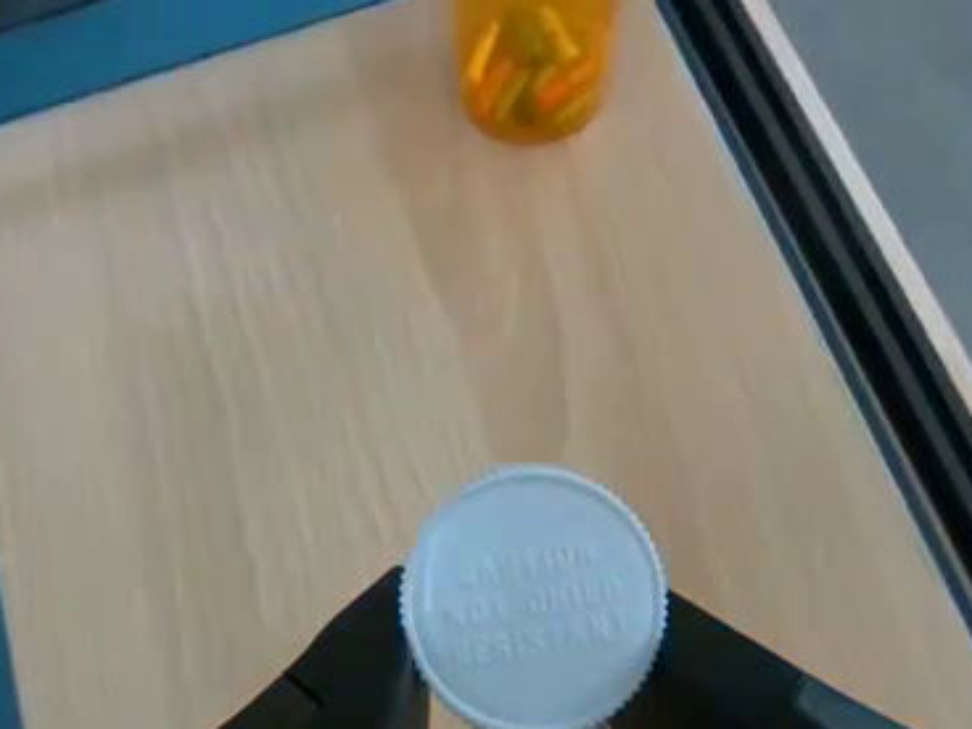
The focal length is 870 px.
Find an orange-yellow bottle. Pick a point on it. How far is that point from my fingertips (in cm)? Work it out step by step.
Where the fingertips would meet: pixel (538, 618), depth ≈ 10.9 cm
Orange-yellow bottle: pixel (532, 40), depth ≈ 20.9 cm
Ahead = object depth - fingertip depth = 20.9 - 10.9 = 10.0 cm
Right of the fingertips ≈ 0.8 cm
Down from the fingertips ≈ -12.3 cm
Distance = √(ahead² + right² + down²) = √(10.0² + 0.8² + (-12.3)²) = 15.9 cm
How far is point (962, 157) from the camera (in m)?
1.265
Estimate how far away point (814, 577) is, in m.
0.182
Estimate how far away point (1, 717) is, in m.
0.329
